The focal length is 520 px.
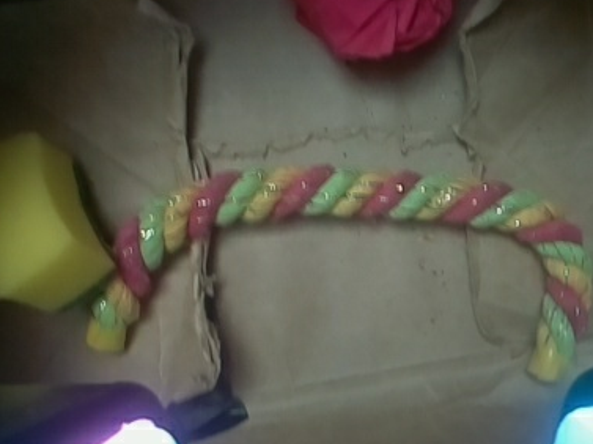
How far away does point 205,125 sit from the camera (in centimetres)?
18.9

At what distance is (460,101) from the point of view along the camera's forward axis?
0.185 meters

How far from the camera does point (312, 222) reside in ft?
0.621

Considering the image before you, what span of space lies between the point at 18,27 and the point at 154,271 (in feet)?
0.316

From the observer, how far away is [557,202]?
0.606 feet

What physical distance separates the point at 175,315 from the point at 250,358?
3.1cm

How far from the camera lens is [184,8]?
0.614ft

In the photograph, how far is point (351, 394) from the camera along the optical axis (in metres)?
0.188

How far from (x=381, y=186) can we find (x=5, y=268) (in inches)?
4.56

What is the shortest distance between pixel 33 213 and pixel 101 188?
0.115ft

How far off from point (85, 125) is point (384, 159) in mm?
106

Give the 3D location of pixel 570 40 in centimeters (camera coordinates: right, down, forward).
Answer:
(9.7, -6.6, 17.6)

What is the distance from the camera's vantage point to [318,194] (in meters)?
0.174

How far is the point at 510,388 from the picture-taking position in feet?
0.604

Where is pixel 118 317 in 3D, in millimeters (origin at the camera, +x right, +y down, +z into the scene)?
(-60, 32, 178)

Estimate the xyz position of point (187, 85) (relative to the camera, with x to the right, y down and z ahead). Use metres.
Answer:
(-0.039, -0.048, 0.188)

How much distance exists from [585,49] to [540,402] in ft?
0.423

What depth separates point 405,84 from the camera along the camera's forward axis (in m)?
0.187
